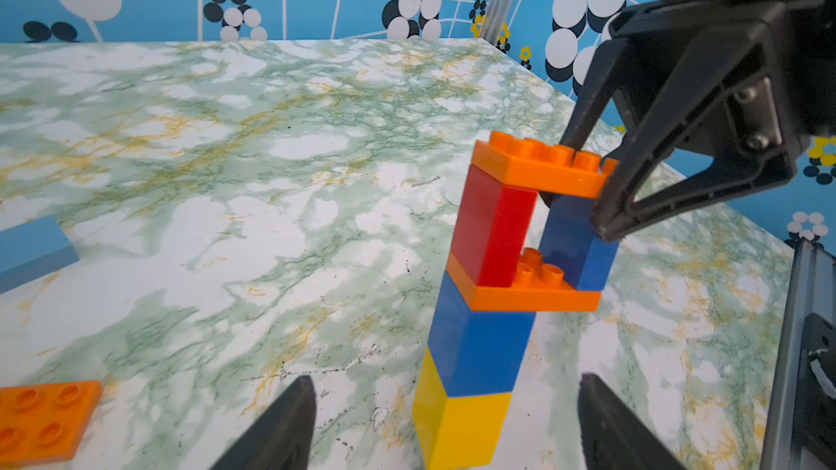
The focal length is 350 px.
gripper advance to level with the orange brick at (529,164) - 5.7 cm
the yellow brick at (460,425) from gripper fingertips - 7.6 cm
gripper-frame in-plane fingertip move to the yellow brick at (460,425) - Right by 0.9 cm, down by 6.8 cm
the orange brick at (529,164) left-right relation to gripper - Right
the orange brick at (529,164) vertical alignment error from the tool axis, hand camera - Up by 3.9 cm
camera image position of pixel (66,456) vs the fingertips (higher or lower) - Lower
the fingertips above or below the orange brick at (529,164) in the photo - Below
